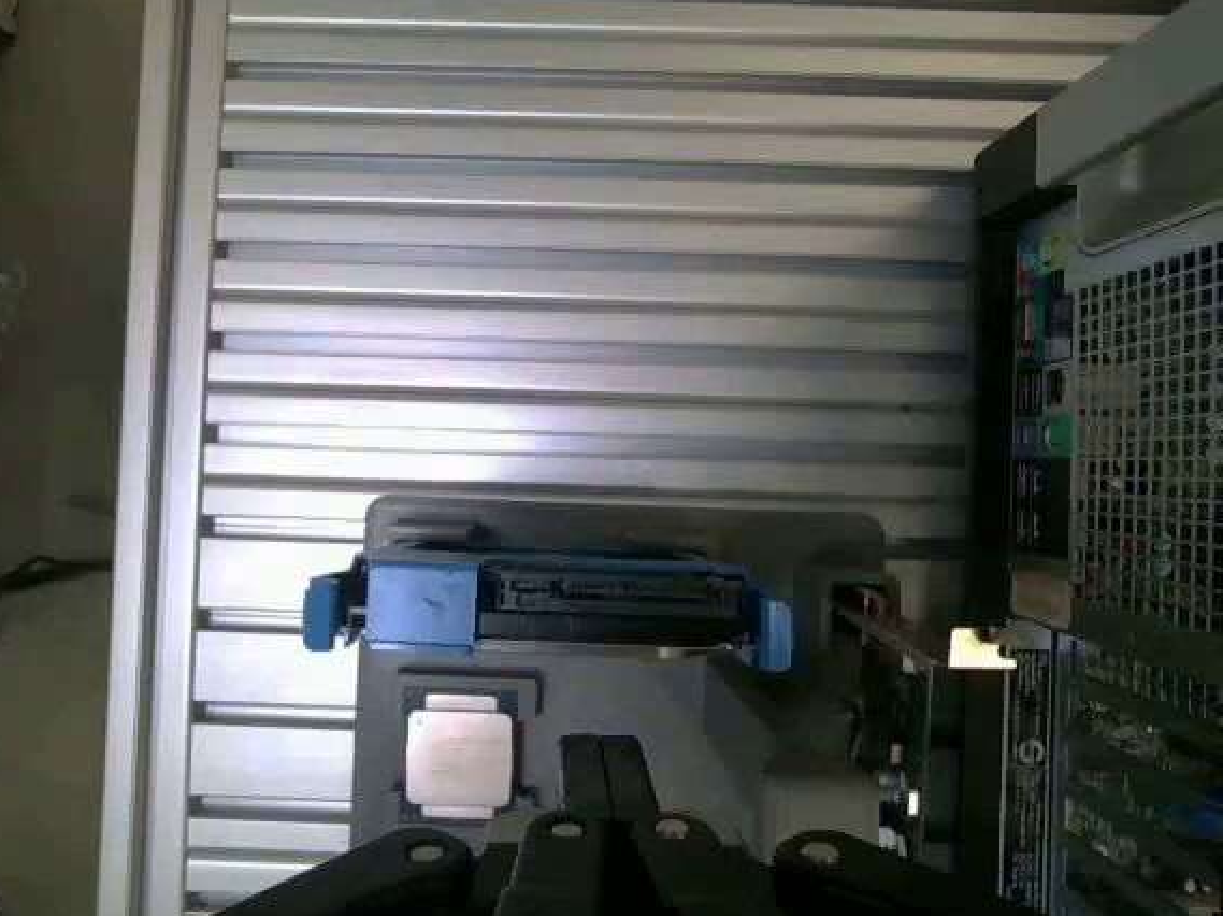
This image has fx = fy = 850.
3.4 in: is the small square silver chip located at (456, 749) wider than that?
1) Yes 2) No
2) No
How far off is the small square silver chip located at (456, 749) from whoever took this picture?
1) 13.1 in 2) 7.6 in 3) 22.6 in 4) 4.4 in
1) 13.1 in
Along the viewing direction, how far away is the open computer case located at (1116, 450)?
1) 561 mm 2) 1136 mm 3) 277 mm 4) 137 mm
3) 277 mm
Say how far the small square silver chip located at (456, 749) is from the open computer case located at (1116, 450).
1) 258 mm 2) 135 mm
1) 258 mm
